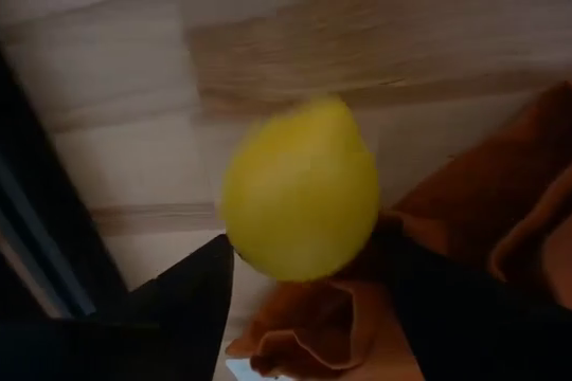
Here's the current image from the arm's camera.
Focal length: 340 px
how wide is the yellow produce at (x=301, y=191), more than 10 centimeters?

No.

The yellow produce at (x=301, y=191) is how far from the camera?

Approx. 9.0 centimeters.

